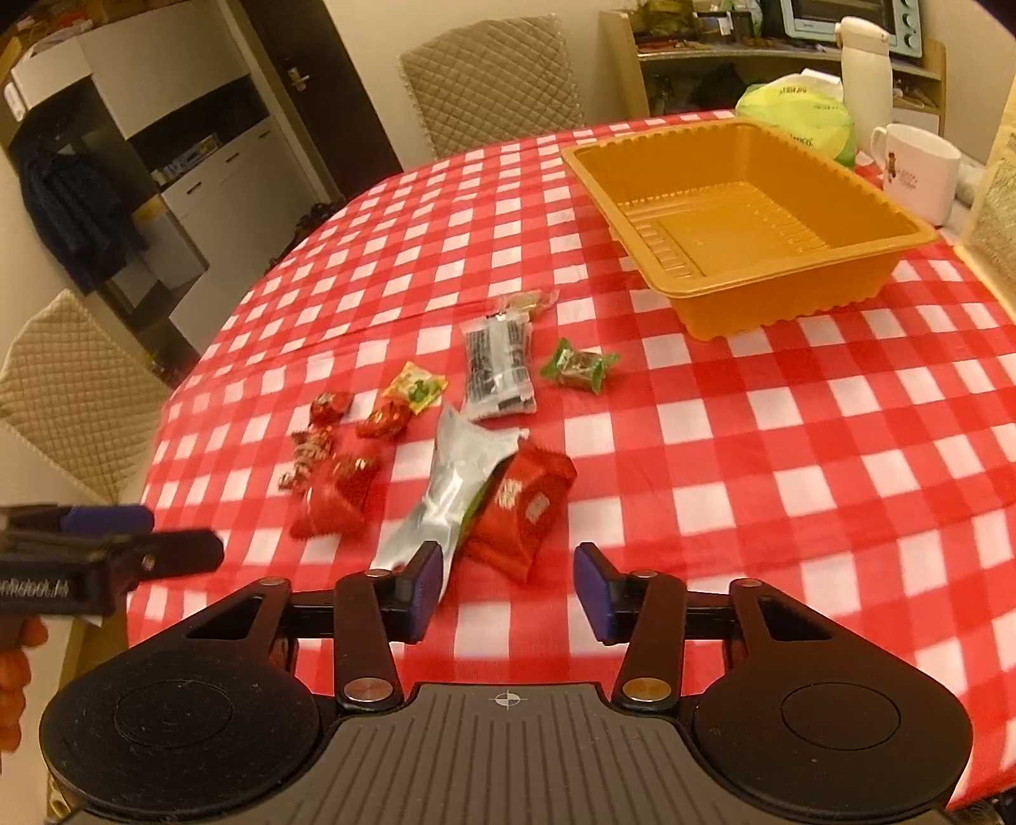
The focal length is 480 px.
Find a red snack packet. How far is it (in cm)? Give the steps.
Position in the image: (516, 516)
Endpoints: (492, 566), (549, 451)
Size in the image = √((549 − 492)² + (566 − 451)²) = 128 px
Real size ≈ 6.4 cm
Depth = focal length × real size / size in the image = 480 × 6.4 / 128 = 24.0 cm
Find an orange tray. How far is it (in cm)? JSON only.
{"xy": [753, 230], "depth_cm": 34.2}
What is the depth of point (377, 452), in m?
0.30
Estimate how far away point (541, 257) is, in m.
0.40
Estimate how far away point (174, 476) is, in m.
0.38
